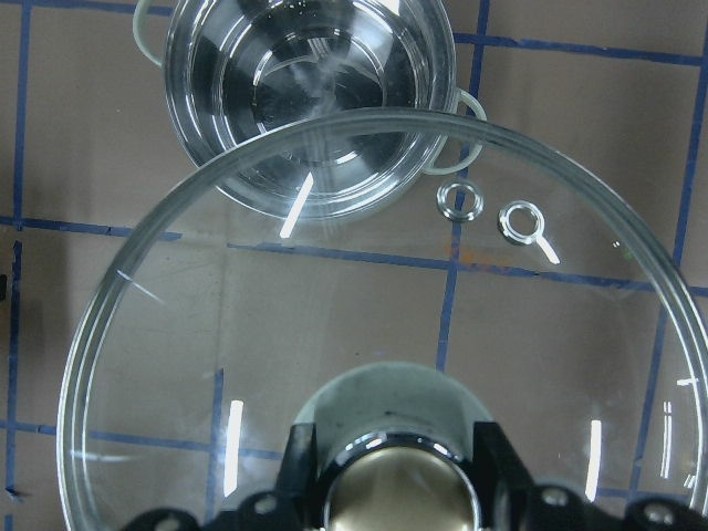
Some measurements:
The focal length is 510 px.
Depth estimate for the surface at x=435, y=361, please. In cm, please.
55.7 cm.
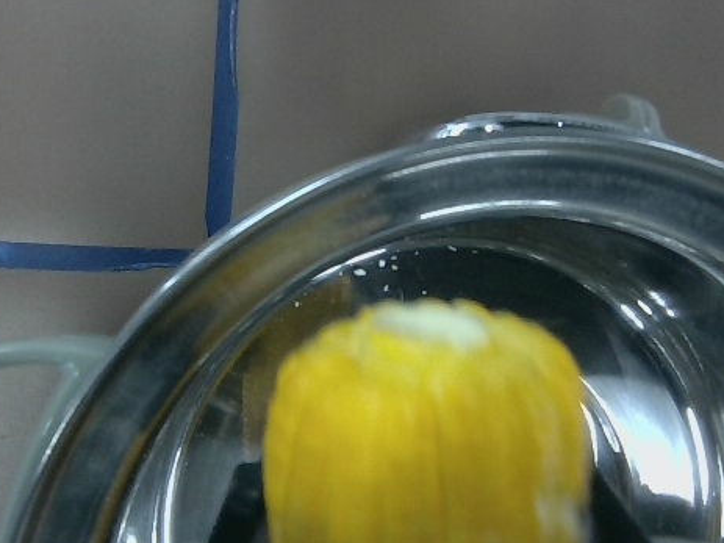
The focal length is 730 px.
Depth estimate for the surface at x=690, y=240, please. In cm, please.
18.0 cm.
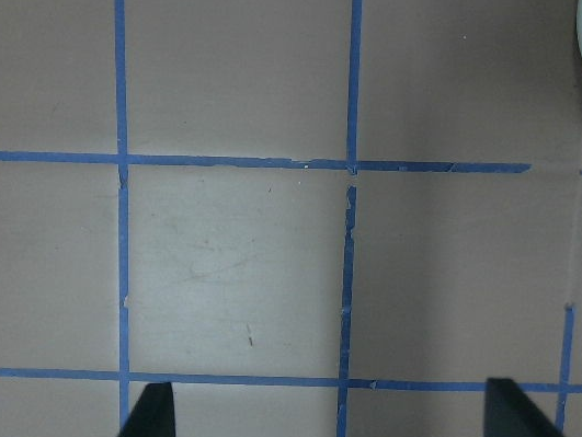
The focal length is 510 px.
Depth estimate for the surface at x=18, y=163, please. In cm, please.
52.9 cm.
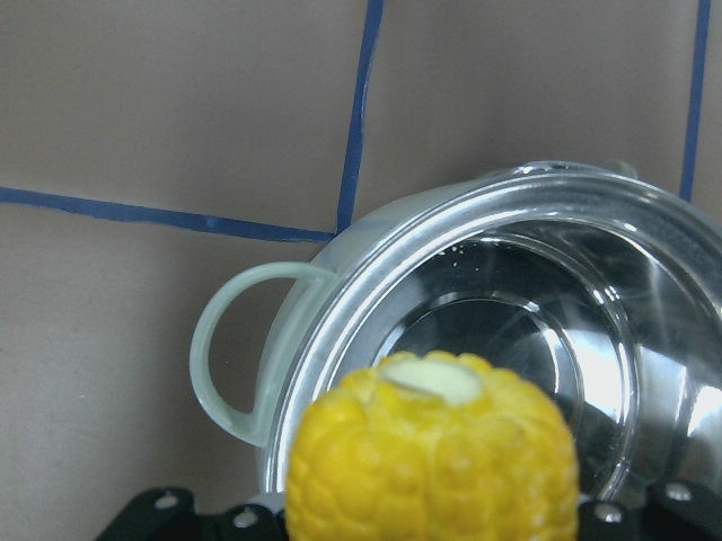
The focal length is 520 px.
Depth estimate for the surface at x=144, y=357, please. In cm, please.
30.9 cm.
